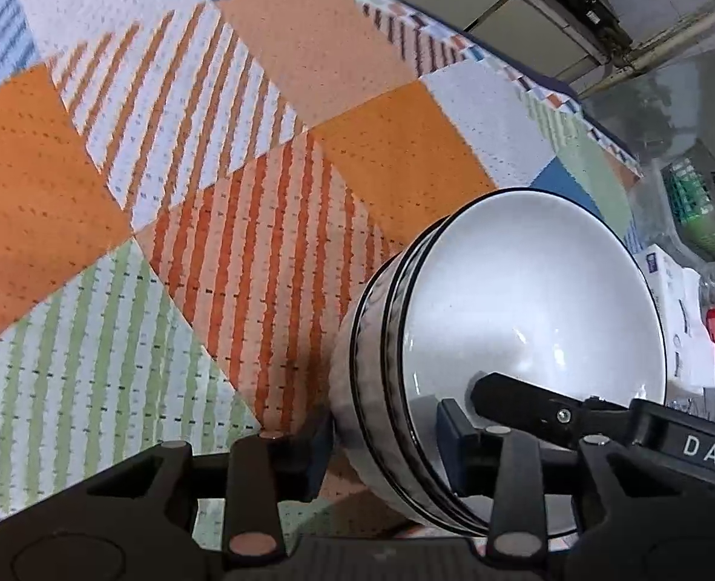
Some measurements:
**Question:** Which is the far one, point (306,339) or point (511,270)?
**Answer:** Point (306,339).

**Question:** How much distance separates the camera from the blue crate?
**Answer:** No blue crate visible.

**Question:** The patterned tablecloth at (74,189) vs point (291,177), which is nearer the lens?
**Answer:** The patterned tablecloth at (74,189).

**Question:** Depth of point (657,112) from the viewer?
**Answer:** 851 millimetres.

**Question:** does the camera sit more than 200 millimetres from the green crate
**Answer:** Yes.

